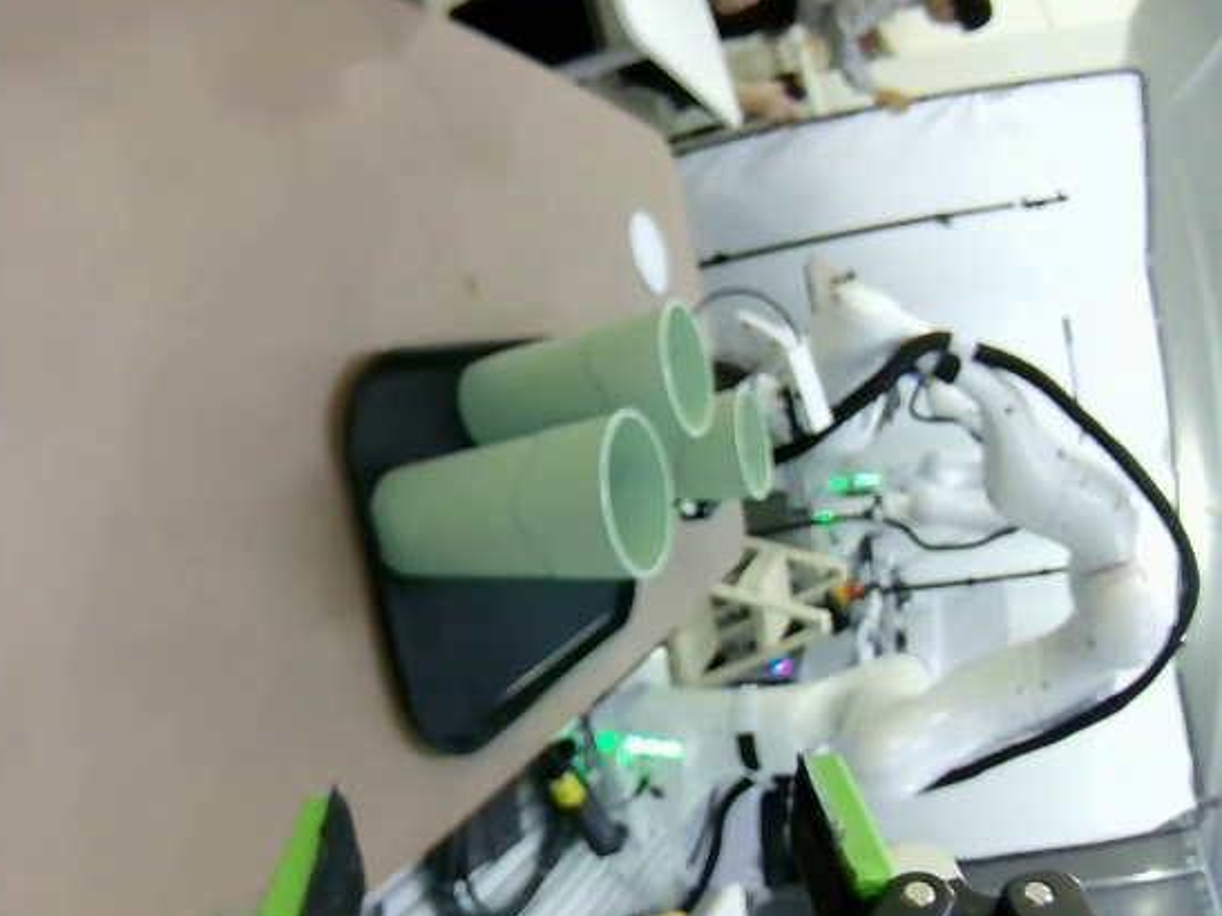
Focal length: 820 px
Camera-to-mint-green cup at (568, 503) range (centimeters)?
39.0 centimetres
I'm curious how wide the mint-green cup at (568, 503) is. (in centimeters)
7.3 centimetres
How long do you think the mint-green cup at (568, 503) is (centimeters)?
16.9 centimetres
